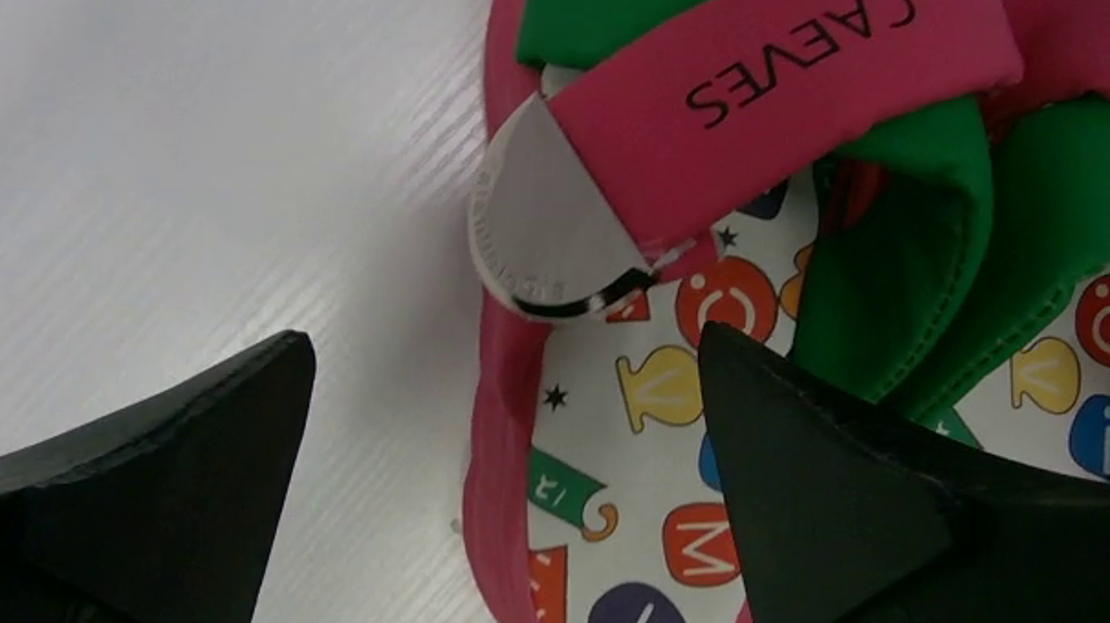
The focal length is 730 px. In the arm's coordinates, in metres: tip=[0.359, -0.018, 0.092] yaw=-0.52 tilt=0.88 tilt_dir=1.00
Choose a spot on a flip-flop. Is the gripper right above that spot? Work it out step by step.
Flip-flop: at (618, 585)
Going straight down, the gripper lands at: (501, 333)
Offset right in the picture ≈ 0.029 m
Offset up in the picture ≈ -0.065 m
Picture right, in the arm's axes = (cos(yaw), sin(yaw)) = (cos(-0.52), sin(-0.52)) = (0.868, -0.497)
Picture up, in the arm's axes = (-sin(yaw), cos(yaw)) = (0.497, 0.868)
Move = offset right · picture right + offset up · picture up = 0.029 · (0.868, -0.497) + (-0.065) · (0.497, 0.868) = (-0.007, -0.071) m
Target = tip + move = (0.359, -0.018) + (-0.007, -0.071) = (0.352, -0.089) m
Distance to move = √((-0.007)² + (-0.071)²) = 0.071 m
Lined up (within 0.02 m)? 0.071 ≥ 0.02, so no
